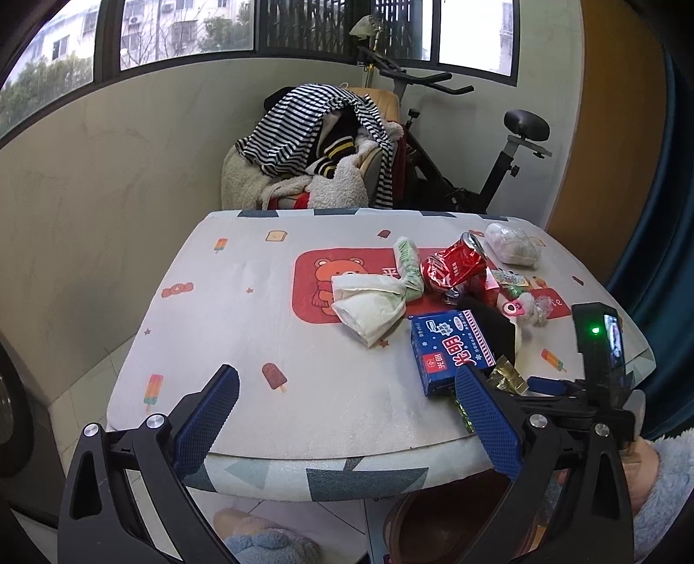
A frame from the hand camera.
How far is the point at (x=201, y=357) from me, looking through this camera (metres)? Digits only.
0.302
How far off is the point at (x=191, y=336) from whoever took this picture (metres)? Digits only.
0.326
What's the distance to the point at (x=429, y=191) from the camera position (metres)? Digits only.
1.127
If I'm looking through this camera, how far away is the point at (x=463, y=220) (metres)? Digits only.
0.627
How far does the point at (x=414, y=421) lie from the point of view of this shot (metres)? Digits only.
0.254
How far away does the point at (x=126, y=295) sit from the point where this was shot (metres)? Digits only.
0.834
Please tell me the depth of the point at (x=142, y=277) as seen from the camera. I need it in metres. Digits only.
0.875
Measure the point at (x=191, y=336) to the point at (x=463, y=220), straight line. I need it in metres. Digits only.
0.648
